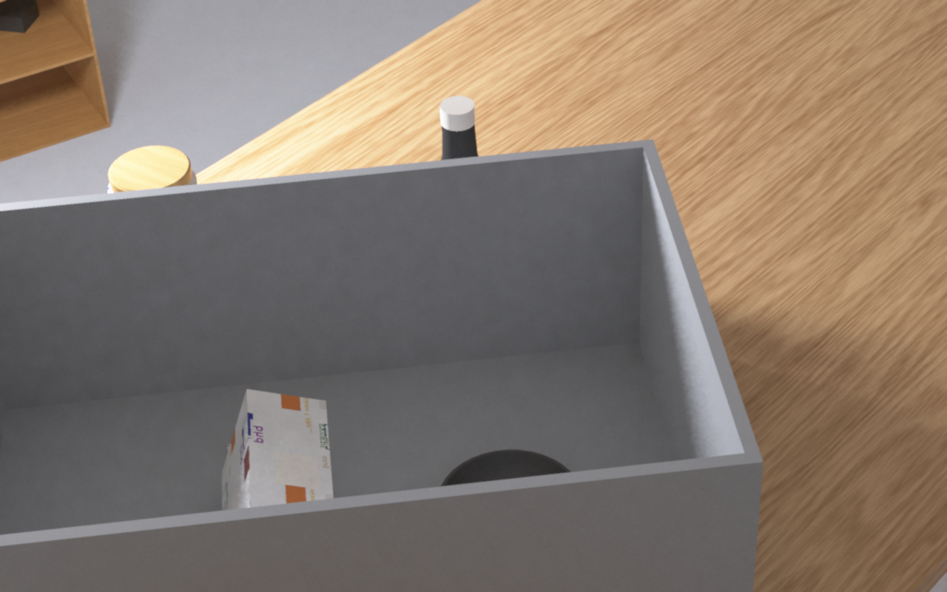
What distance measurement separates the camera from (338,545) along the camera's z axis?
50.30 inches

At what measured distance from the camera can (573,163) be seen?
5.179ft

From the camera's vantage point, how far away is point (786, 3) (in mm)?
2185

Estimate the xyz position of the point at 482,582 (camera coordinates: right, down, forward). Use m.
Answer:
(0.007, 0.203, 1.318)

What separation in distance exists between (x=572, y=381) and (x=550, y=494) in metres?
0.410

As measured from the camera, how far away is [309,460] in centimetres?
146.8

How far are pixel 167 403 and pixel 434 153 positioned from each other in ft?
1.486

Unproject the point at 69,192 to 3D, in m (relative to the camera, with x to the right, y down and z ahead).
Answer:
(-0.697, -0.178, 3.214)

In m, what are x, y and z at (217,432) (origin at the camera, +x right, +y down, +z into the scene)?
(-0.226, 0.120, 1.641)

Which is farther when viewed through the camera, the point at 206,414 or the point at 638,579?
the point at 206,414

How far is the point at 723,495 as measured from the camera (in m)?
1.291

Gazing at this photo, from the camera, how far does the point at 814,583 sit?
58.21 inches

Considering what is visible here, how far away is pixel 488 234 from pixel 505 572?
391 millimetres

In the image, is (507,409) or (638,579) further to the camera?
(507,409)

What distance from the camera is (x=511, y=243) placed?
162.5 cm

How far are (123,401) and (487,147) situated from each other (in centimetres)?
51.2

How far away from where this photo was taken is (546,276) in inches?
65.03

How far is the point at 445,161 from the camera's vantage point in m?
1.572

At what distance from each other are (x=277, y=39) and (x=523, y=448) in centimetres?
211.7

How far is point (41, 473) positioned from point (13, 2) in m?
1.931
